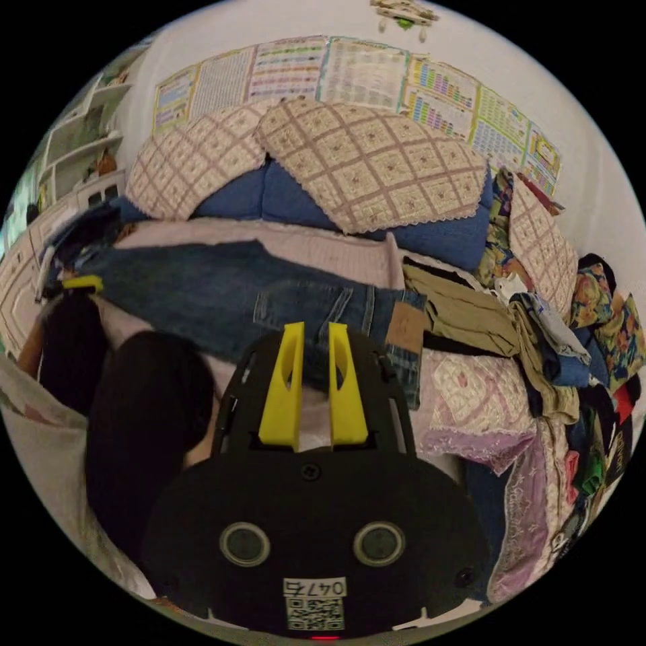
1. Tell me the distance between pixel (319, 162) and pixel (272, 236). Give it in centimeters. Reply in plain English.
roughly 44.5cm
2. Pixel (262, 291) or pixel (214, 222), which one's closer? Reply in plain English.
Pixel (262, 291) sits closer.
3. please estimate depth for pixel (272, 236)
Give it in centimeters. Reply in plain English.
Maybe 80.7cm.
